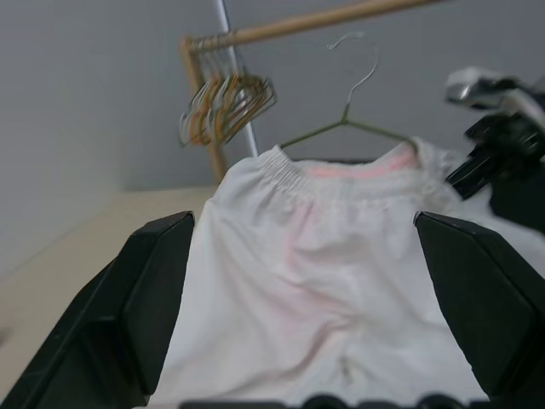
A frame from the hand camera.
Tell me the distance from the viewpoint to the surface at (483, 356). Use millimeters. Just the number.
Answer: 75
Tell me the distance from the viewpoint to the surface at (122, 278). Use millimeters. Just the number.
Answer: 65
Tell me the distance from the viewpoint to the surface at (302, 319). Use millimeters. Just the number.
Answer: 313
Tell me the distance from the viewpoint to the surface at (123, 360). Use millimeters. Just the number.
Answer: 65
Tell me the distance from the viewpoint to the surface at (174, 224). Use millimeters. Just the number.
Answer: 88
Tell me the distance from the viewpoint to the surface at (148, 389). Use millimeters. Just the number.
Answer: 71
